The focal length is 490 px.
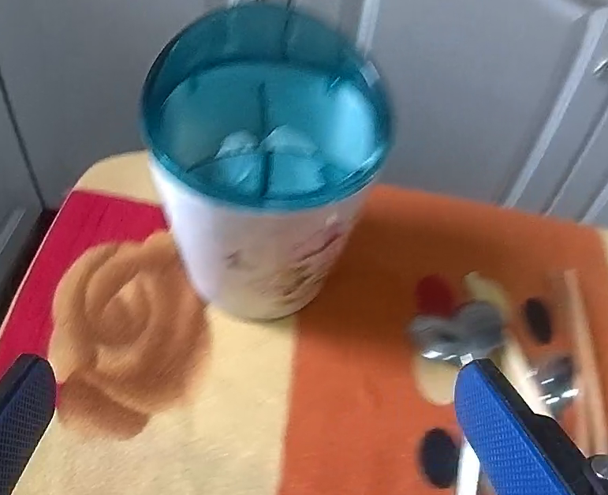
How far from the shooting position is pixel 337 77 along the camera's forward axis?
257 millimetres

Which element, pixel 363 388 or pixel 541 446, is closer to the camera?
pixel 541 446

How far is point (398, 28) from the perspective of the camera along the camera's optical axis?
535mm

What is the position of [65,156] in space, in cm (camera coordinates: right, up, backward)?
(-41.3, 15.7, -76.2)

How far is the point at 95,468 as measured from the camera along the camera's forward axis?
0.221m

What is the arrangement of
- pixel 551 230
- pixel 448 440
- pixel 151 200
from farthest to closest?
1. pixel 551 230
2. pixel 151 200
3. pixel 448 440

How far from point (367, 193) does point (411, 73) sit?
42.4 cm

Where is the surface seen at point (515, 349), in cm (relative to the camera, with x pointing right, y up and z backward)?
(13.7, -6.5, -28.9)

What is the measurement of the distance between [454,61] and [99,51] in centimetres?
47.4

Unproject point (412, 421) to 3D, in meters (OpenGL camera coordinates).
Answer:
(0.064, -0.100, -0.264)

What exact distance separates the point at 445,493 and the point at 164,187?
0.220 meters

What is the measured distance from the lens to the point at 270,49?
26.1 centimetres

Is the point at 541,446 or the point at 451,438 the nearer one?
the point at 541,446

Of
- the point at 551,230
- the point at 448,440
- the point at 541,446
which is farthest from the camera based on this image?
the point at 551,230

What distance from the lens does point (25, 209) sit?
811mm

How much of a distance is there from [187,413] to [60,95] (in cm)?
60.3

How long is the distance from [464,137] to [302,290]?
0.478 meters

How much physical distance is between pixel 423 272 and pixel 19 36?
636mm

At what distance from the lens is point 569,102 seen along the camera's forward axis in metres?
0.574

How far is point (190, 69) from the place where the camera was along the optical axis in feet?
0.800

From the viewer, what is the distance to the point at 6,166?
71.7 centimetres

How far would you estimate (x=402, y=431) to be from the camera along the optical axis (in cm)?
25.9
